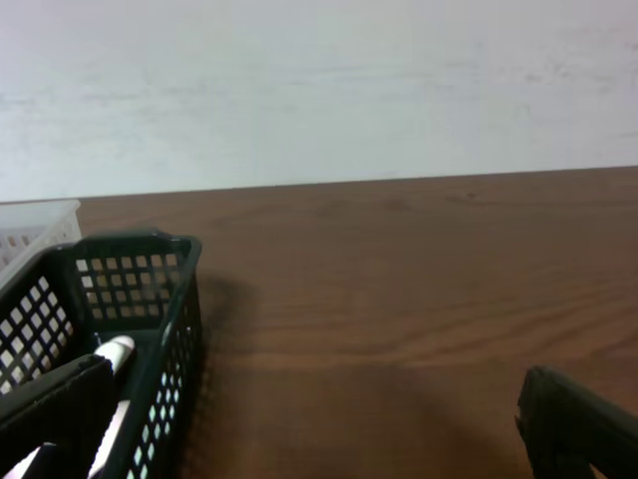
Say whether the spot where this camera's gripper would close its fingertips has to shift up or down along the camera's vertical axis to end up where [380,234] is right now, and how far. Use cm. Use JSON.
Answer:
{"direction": "up", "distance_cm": 4.0}

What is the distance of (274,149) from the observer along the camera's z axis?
1.935 ft

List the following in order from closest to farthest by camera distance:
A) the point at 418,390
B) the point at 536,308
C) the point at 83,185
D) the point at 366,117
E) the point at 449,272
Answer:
the point at 418,390
the point at 536,308
the point at 449,272
the point at 366,117
the point at 83,185

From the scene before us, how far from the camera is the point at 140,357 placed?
0.337m

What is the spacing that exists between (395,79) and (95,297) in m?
0.422

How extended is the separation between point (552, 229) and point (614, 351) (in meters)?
0.185

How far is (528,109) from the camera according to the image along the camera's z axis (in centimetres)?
56.6

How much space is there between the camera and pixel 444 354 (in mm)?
327

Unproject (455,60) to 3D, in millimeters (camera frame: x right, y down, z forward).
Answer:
(168, -221, 533)

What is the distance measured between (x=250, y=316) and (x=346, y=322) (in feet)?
0.276

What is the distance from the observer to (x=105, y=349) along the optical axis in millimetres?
330

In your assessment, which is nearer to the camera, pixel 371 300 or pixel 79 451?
pixel 79 451

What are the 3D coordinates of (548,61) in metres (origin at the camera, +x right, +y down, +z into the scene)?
(0.286, -0.221, 0.536)

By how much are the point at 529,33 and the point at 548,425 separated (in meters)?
0.559

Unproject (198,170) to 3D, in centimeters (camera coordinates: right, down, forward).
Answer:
(-16.9, -9.6, 60.4)

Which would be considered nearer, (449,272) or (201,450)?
(201,450)

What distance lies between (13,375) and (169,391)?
0.363ft

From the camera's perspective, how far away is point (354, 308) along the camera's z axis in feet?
1.245

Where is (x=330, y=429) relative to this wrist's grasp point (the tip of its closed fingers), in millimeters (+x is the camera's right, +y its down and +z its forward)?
(9, 88, 183)

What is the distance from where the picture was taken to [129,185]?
615 mm

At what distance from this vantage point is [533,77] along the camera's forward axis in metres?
0.545

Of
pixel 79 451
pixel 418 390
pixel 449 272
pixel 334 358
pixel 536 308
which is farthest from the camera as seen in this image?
pixel 449 272

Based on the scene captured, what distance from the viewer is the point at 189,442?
274 mm

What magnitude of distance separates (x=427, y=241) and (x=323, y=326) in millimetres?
170

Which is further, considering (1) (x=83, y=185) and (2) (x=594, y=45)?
(1) (x=83, y=185)

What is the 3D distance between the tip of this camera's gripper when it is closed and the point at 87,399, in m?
0.047

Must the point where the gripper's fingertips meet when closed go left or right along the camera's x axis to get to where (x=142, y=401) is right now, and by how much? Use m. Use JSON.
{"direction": "left", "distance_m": 0.082}
